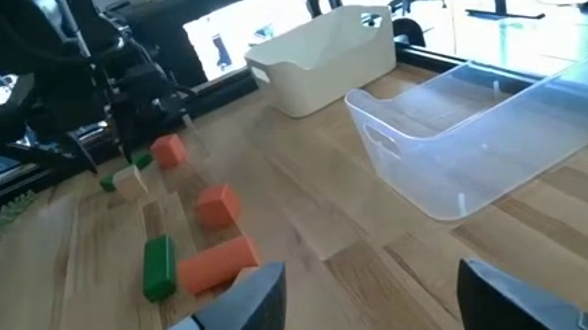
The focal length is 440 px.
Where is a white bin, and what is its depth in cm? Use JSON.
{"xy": [290, 71], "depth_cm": 55.9}
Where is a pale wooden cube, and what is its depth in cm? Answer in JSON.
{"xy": [129, 183], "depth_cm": 54.5}
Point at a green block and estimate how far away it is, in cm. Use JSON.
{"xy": [159, 256], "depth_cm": 39.1}
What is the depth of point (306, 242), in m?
0.379
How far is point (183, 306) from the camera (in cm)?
35.7
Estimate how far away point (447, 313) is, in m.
0.279
